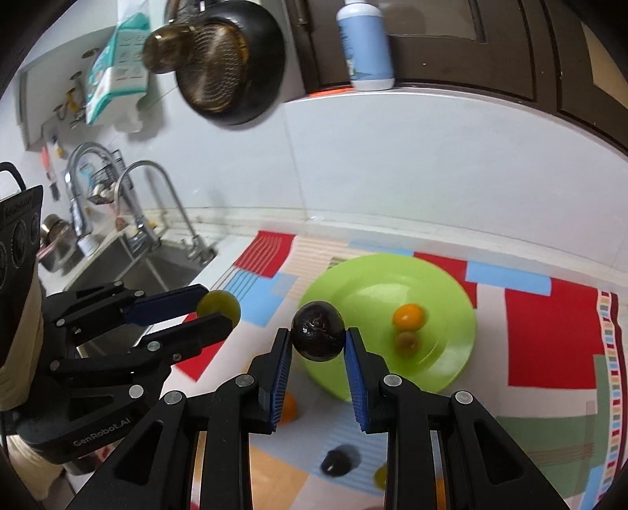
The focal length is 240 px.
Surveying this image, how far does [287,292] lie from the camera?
1.153 ft

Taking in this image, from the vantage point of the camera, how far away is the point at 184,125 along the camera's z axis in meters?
0.371

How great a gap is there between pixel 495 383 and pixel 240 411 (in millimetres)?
266

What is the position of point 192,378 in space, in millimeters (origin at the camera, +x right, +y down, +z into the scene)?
(-164, 142, 261)

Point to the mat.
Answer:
[550,337]

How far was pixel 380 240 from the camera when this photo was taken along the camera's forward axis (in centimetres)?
36.4

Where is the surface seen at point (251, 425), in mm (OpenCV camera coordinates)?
(-22, 50, 64)

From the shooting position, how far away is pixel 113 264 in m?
0.723

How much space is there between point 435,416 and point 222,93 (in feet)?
1.308

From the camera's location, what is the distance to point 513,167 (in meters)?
0.207

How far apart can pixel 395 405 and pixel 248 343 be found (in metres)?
0.259

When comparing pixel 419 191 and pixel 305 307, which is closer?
pixel 305 307

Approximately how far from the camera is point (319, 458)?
0.586ft

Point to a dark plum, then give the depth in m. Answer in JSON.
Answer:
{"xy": [318, 330], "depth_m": 0.111}

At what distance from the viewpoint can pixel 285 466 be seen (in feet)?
0.574

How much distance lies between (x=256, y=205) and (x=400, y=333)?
0.351 m

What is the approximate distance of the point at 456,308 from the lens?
0.259m

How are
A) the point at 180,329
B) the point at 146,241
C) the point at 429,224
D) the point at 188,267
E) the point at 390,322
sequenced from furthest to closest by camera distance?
the point at 146,241 > the point at 188,267 > the point at 429,224 > the point at 390,322 > the point at 180,329

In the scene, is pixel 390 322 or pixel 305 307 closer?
pixel 305 307
